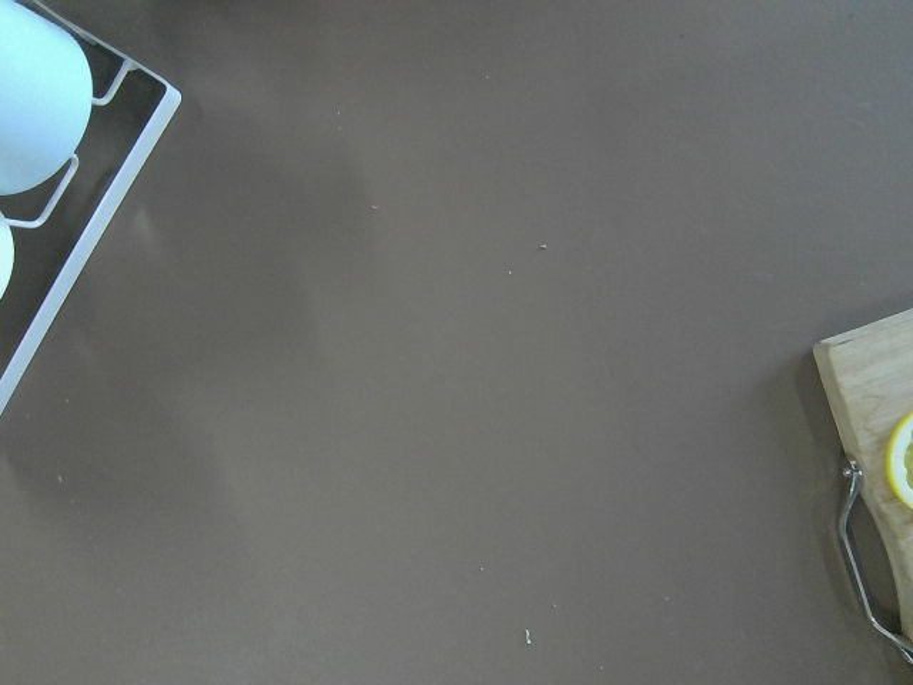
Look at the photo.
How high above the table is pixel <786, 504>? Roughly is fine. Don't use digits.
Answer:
Zero centimetres.
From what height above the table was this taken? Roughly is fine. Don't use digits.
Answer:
Thirty-five centimetres.
